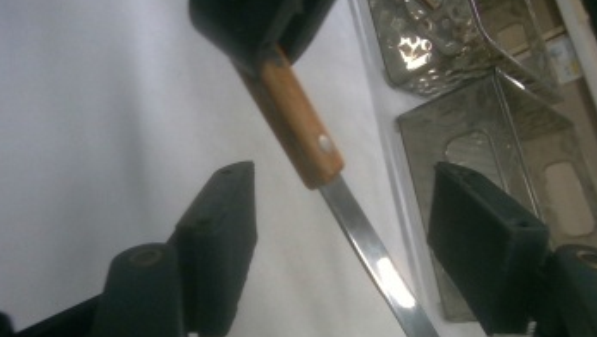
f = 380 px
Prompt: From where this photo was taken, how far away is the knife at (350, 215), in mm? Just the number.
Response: 109

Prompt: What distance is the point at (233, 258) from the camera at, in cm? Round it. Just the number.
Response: 8

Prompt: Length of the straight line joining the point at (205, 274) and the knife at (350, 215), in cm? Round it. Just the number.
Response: 5

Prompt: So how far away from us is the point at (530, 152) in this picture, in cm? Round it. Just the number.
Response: 43

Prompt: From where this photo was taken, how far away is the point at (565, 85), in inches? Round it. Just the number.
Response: 53

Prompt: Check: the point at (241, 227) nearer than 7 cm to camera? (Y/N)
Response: N

